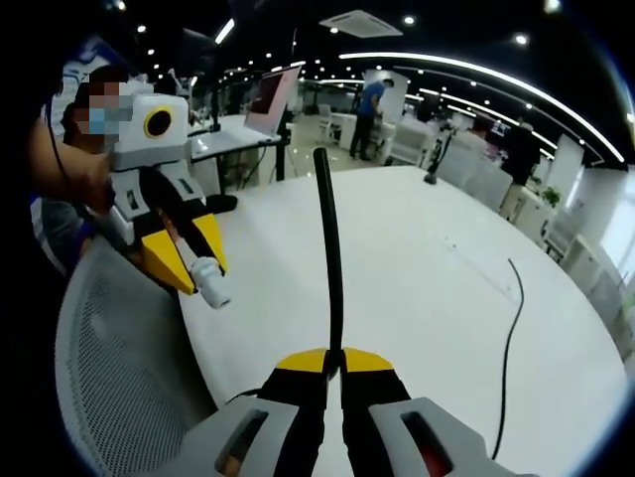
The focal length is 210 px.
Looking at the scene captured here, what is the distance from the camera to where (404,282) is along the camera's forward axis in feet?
1.206

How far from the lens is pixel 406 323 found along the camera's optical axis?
11.78 inches

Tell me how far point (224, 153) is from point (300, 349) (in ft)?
1.648

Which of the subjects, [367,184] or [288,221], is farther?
[367,184]

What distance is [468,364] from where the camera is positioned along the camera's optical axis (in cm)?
23.7

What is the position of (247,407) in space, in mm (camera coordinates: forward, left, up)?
(47, 24, -50)

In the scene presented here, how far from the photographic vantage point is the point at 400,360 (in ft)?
0.819

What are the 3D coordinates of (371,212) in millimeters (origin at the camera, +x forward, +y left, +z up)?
(561, -122, 93)

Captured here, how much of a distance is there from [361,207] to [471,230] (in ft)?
1.285

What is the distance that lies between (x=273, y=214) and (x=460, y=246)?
50.2 cm

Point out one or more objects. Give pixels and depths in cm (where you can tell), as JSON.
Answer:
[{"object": "gland", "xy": [210, 279], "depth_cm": 11.4}, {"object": "cable", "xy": [329, 248]}]

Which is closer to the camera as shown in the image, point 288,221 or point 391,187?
point 288,221

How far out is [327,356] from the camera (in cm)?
9.1

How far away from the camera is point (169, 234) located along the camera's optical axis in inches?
4.44

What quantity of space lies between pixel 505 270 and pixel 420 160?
233.3cm

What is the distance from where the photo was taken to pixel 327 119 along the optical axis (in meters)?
3.890

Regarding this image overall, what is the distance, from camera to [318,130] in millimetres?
4269

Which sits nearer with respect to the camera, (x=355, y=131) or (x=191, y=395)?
(x=191, y=395)
